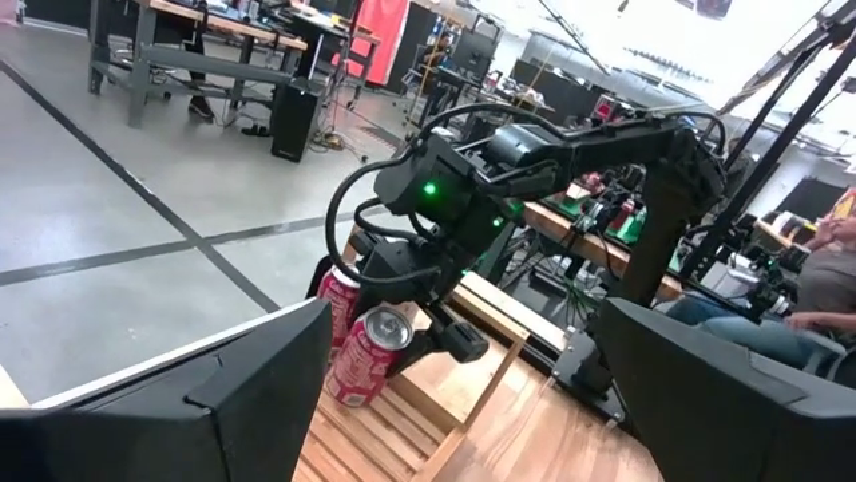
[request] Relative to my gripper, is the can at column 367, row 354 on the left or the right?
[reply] Left
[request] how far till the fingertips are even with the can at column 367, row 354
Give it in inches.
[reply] 12.0 in
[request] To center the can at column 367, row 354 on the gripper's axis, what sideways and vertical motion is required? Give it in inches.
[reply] Left 3.2 in / down 8.5 in
